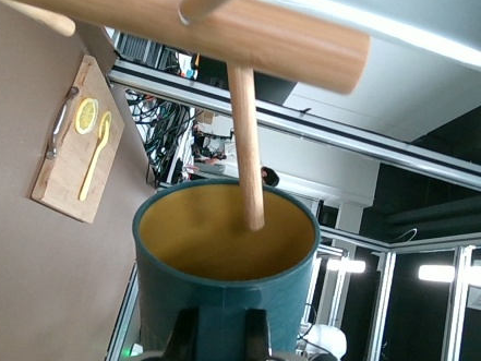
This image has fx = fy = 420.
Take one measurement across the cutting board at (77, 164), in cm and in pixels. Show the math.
True size ≈ 23.8 cm
Edge pixels: (60, 211), (107, 87)
Size in the image = √((107 − 60)² + (211 − 87)²) = 133 px
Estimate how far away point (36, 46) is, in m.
0.506
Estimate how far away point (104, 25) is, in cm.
15.2
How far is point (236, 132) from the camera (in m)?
0.171
